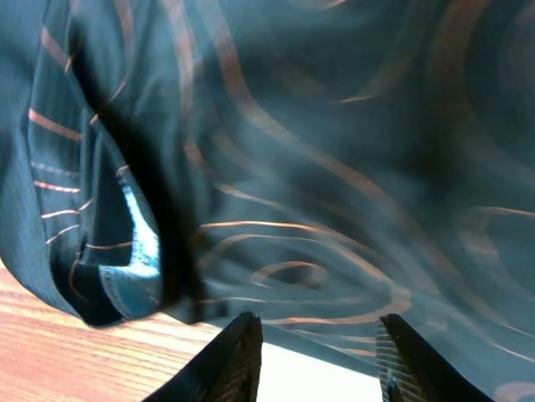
Question: For the fingers to point straight at the fabric at x=322, y=163, how much horizontal and vertical travel is needed? [cm]
Answer: right: 0.1, then up: 3.3

Question: How far ahead of your fingertips is the fabric at x=322, y=163, counting only the way the gripper faces? [cm] Digits only.
Answer: 4.0

